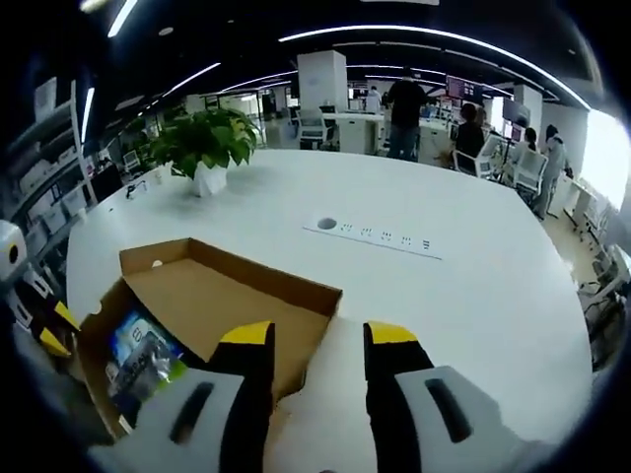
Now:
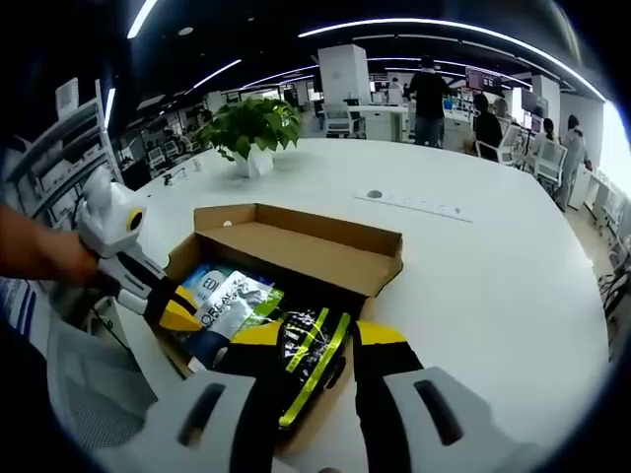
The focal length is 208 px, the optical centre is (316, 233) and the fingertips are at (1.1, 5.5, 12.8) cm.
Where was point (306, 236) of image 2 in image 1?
[239, 285]
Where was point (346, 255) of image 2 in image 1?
[279, 314]
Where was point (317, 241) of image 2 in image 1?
[250, 293]
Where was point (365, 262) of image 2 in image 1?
[298, 324]
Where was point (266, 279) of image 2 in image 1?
[176, 346]
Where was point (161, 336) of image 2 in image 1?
[95, 387]
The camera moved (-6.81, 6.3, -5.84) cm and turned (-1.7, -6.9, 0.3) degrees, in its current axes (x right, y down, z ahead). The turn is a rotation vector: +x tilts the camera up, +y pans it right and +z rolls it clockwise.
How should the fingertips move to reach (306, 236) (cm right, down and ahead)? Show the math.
Match in image 1: (239, 285)
Lens distortion: too large to triangulate
Depth by eye ≈ 36.6 cm
Right of the camera ≈ -1.8 cm
Down from the camera ≈ 0.7 cm
Offset = (right, down, depth) - fingertips = (-1.8, 0.7, 36.6) - (1.1, 5.5, 12.8) = (-2.9, -4.8, 23.8) cm
Between the fingers? no
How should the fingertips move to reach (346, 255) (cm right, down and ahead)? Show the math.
Match in image 1: (279, 314)
Lens distortion: too large to triangulate
Depth by eye ≈ 29.5 cm
Right of the camera ≈ 4.4 cm
Down from the camera ≈ 3.3 cm
Offset = (right, down, depth) - fingertips = (4.4, 3.3, 29.5) - (1.1, 5.5, 12.8) = (3.3, -2.2, 16.7) cm
Between the fingers? no
